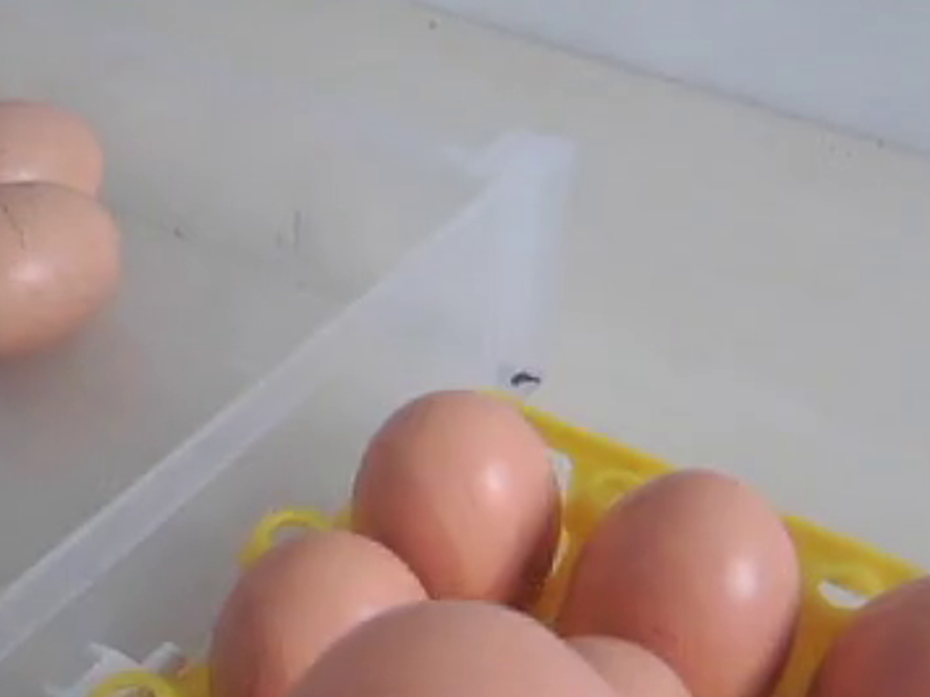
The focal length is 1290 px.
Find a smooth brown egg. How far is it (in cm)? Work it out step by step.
Location: (11, 268)
Edges: (11, 187), (11, 357)
Size in pixels = 357 - 187 = 170 px
Physical size ≈ 4.2 cm
Distance = focal length · physical size / size in pixels = 1290 · 4.2 / 170 = 31.9 cm
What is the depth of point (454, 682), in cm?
10.0
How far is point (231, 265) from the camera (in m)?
0.386
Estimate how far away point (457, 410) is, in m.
0.245
